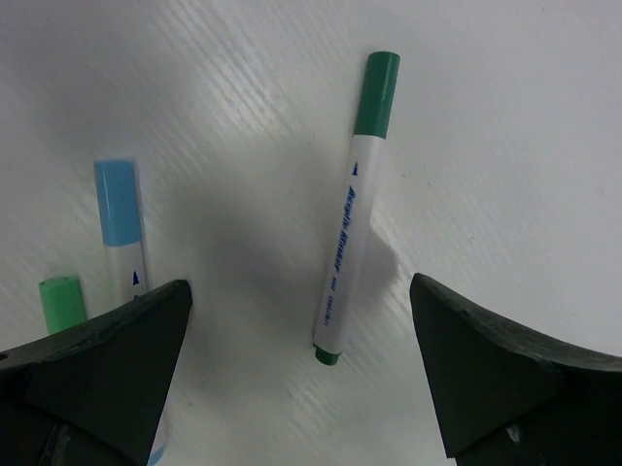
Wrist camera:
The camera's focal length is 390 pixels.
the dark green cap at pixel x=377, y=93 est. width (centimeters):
1.2
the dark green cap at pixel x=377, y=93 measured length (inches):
1.2
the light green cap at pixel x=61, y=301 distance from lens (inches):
5.5
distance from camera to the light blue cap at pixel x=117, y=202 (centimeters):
13.6
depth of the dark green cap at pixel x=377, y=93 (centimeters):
14.1
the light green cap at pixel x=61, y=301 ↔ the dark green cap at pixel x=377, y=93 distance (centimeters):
14.0
